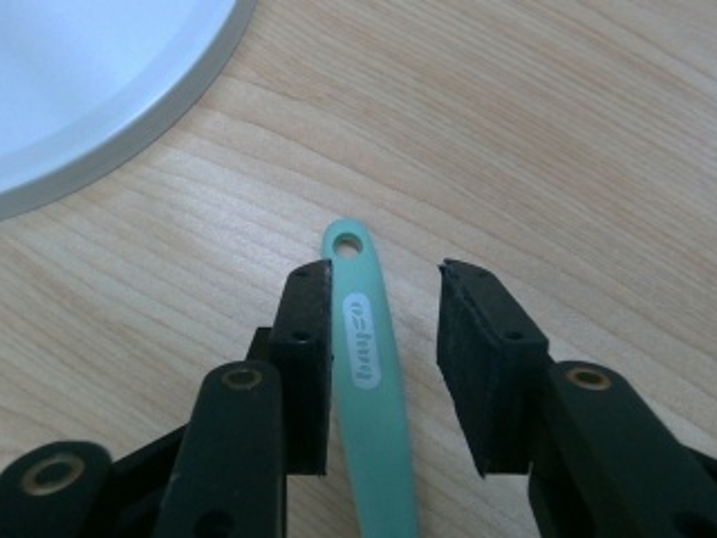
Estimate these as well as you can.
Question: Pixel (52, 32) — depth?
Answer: ~148 mm

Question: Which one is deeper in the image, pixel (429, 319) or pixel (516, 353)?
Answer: pixel (429, 319)

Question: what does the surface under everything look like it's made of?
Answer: it looks like light wood, or something with a wood-grain finish.

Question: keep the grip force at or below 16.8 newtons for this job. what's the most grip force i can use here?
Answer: you can use up to 16.8 newtons.

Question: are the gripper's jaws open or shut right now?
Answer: the jaws are open, with a gap between them.

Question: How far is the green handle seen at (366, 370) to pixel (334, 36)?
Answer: ~111 mm

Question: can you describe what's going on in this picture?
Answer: a black two-fingered gripper is reaching over a pale wood-grain surface, with a long teal handle lying between its jaws. the handle has a hole at the tip and a light oval label. part of a round, pale bluish-white item shows in the top left corner.

